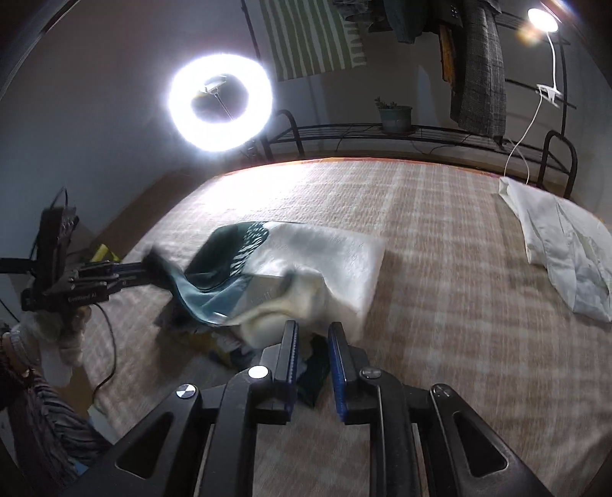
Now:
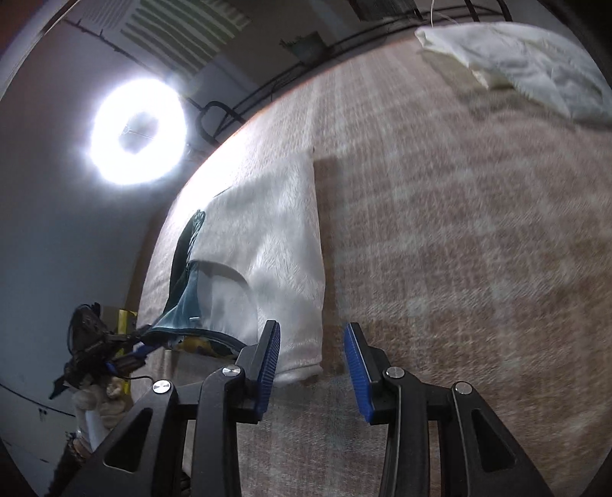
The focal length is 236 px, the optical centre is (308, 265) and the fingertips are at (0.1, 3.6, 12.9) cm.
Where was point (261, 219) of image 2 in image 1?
[324, 273]
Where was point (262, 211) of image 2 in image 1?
[327, 267]
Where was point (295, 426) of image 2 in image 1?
[296, 434]
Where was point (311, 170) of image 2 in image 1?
[381, 257]
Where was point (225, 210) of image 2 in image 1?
[290, 243]
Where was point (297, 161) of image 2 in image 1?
[374, 243]
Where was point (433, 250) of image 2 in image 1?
[447, 369]
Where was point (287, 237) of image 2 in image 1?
[342, 301]
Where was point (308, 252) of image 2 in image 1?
[357, 323]
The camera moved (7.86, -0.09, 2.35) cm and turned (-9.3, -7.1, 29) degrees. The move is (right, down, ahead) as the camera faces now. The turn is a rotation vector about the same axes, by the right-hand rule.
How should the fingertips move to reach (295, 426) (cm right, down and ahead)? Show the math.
Match in image 1: (296, 434)
Lens distortion: too large to triangulate
Depth ≈ 12.4 cm
Right of the camera ≈ -0.8 cm
Down from the camera ≈ 10.2 cm
Offset = (right, down, depth) - fingertips = (-0.8, 10.2, 12.4) - (0.1, 3.6, 12.9) = (-0.9, 6.6, -0.5) cm
Between the fingers? no
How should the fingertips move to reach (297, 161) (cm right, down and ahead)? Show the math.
Match in image 1: (374, 243)
Lens distortion: small
With the camera's turn undone = (374, 243) rotated by (9.3, 7.1, -29) degrees = (378, 164)
Parallax in x = 378 - 297 = 81 px
Pixels from centre = 378 - 308 = 70 px
Depth = (focal length × move right - pixels from centre × move ahead) / parallax = (236 × 7.86 - 70 × 2.35) / 81 = (1854.96 - 164.5) / 81 = 1690.46 / 81 = 20.9 cm
Right of the camera ≈ -1.0 cm
Down from the camera ≈ -10.0 cm
Offset = (right, down, depth) - fingertips = (-1.0, -10.0, 20.9) - (0.1, 3.6, 12.9) = (-1.1, -13.6, 8.0) cm
Between the fingers? no
